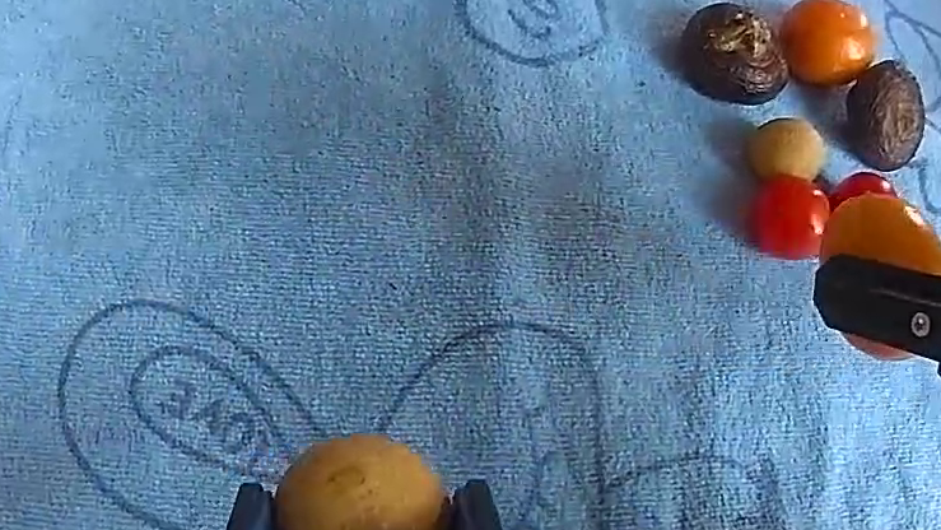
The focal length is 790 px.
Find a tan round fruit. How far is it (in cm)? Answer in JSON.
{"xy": [359, 502], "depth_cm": 11.1}
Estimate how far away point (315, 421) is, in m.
0.204
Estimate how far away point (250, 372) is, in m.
0.207
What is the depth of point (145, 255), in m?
0.214
